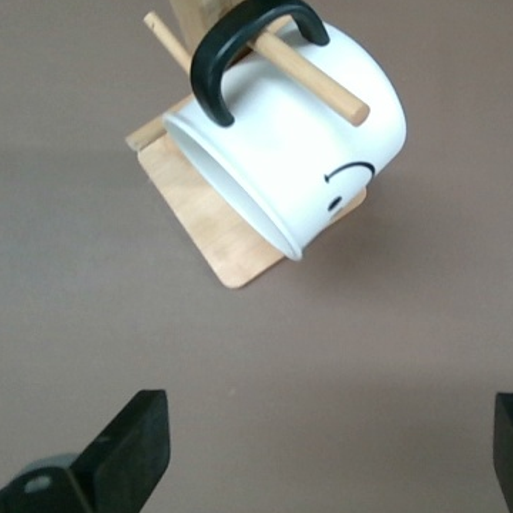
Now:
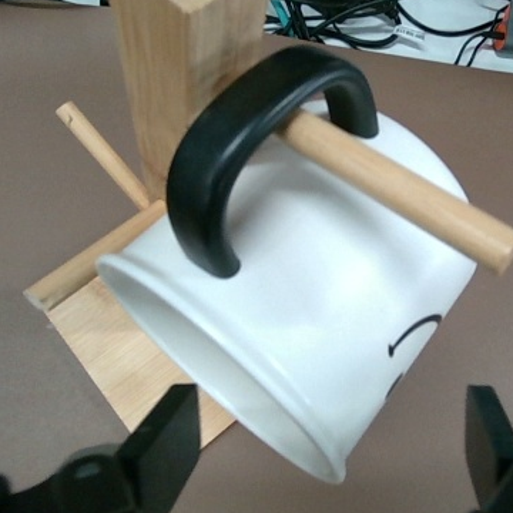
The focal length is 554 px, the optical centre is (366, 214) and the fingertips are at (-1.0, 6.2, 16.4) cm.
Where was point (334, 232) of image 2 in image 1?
[293, 105]
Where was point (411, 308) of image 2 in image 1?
[345, 156]
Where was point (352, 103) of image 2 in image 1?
[306, 24]
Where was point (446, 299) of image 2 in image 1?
[376, 154]
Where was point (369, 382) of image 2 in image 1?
[314, 197]
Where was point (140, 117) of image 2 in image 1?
[185, 30]
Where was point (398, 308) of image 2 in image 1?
[334, 155]
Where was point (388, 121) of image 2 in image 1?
[339, 34]
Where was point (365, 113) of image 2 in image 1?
[316, 30]
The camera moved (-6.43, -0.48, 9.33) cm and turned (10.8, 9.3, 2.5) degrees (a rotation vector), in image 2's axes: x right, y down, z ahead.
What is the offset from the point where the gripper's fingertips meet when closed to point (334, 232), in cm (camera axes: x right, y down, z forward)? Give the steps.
In image 1: (293, 105)
Lens distortion: small
With the camera's turn undone = (293, 105) rotated by (-10.8, -9.3, -2.5) degrees = (198, 214)
Disparity in x = 198 - 334 = -136 px
Pixels from centre = 198 - 366 = -168 px
Depth = (focal length × move right - pixels from centre × move ahead) / disparity = (554 × (-6.43) - (-168) × 9.33) / (-136) = (-3562.22 - (-1567.44)) / (-136) = -1994.78 / (-136) = 14.7 cm
Right of the camera = (x - centre x) × depth / focal length = (334 - 366) × 14.7 / 554 = -0.8 cm
Down from the camera = (y - centre y) × depth / focal length = (232 - 214) × 14.7 / 554 = 0.5 cm
Offset = (right, down, depth) - fingertips = (-0.8, 0.5, 14.7) - (-1.0, 6.2, 16.4) = (0.2, -5.7, -1.7) cm
Between the fingers? no
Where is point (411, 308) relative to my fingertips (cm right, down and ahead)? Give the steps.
In image 1: (345, 156)
Lens distortion: small
With the camera's turn undone = (345, 156) rotated by (-10.8, -9.3, -2.5) degrees = (253, 264)
Disparity in x = 253 - 411 = -158 px
Pixels from centre = 253 - 366 = -113 px
Depth = (focal length × move right - pixels from centre × move ahead) / disparity = (554 × (-6.43) - (-113) × 9.33) / (-158) = (-3562.22 - (-1054.29)) / (-158) = -2507.93 / (-158) = 15.9 cm
Right of the camera = (x - centre x) × depth / focal length = (411 - 366) × 15.9 / 554 = 1.3 cm
Down from the camera = (y - centre y) × depth / focal length = (308 - 214) × 15.9 / 554 = 2.7 cm
Offset = (right, down, depth) - fingertips = (1.3, 2.7, 15.9) - (-1.0, 6.2, 16.4) = (2.3, -3.5, -0.5) cm
Between the fingers? no
